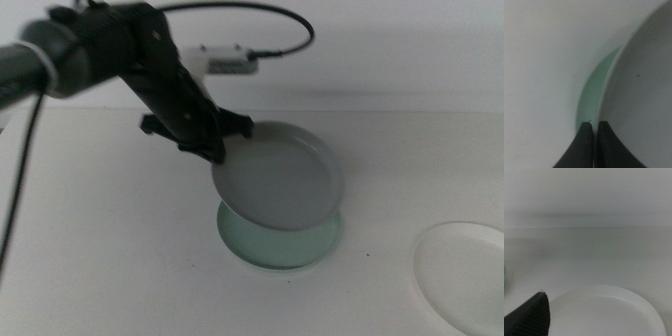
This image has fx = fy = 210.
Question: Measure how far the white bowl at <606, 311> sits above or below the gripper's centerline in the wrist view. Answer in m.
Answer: About 0.127 meters down.

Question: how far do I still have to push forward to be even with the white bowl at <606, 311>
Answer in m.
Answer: Close to 0.178 meters.

